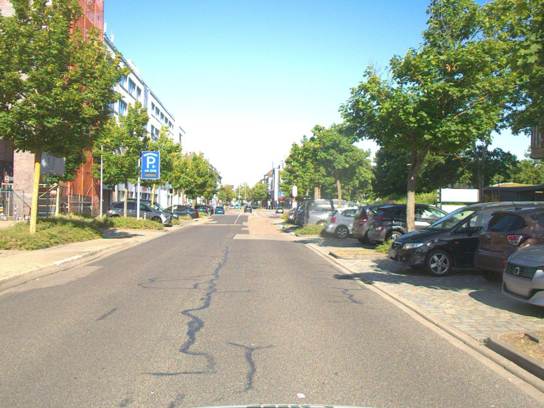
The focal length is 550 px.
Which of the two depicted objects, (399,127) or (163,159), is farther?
(163,159)

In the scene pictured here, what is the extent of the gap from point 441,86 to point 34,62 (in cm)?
1155

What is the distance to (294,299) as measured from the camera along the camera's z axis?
354 inches

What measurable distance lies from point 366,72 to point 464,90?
11.6 feet

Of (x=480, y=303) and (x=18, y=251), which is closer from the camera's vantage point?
(x=480, y=303)

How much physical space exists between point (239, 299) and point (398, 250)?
5.34m

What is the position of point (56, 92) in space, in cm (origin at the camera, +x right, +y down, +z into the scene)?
(-623, -306, 1572)

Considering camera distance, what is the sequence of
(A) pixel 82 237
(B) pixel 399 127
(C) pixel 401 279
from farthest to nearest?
(A) pixel 82 237, (B) pixel 399 127, (C) pixel 401 279

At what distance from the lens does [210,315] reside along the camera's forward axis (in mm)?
7525

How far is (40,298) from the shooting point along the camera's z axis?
881cm

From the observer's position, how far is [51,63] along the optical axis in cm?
1686

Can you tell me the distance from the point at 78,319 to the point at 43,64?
39.6 ft

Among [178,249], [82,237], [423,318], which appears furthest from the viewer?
[82,237]

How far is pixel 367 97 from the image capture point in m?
16.8

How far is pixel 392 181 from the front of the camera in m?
69.4

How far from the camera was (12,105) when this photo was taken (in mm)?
17832

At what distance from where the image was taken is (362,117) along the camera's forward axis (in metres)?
17.3

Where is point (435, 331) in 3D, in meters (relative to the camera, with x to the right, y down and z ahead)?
(2.05, 1.52, 6.92)

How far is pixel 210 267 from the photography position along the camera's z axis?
1328cm

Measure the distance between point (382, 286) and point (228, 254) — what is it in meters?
7.18

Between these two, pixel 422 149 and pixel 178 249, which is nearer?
pixel 422 149

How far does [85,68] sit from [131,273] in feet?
28.9

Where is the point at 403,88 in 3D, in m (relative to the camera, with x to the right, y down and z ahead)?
(3.97, -3.33, 16.69)
